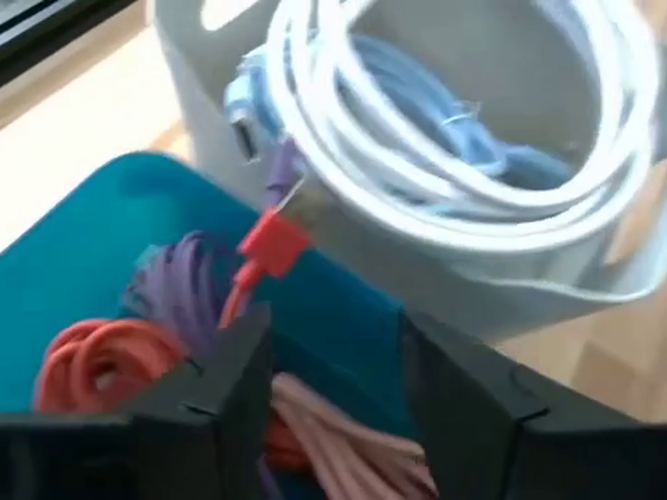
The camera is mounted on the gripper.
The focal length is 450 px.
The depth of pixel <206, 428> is 5.3 cm.
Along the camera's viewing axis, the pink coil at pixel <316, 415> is 15.0 cm out.
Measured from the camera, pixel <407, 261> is 15.8 cm away.
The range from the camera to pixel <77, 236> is 15.2 cm.
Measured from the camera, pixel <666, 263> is 14.5 cm away.
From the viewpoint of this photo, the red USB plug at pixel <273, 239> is 12.9 cm away.
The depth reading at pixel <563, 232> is 15.6 cm.
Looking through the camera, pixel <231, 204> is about 14.8 cm away.
